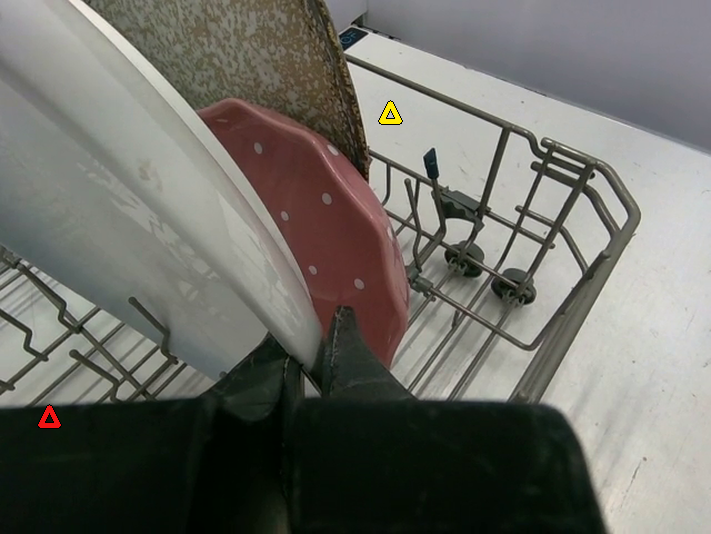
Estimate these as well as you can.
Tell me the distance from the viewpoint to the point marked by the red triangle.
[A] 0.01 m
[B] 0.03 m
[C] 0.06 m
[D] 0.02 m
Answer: [B]
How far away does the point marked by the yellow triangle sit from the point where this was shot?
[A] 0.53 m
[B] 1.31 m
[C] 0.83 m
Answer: [A]
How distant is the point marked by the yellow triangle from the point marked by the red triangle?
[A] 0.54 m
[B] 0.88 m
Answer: [A]
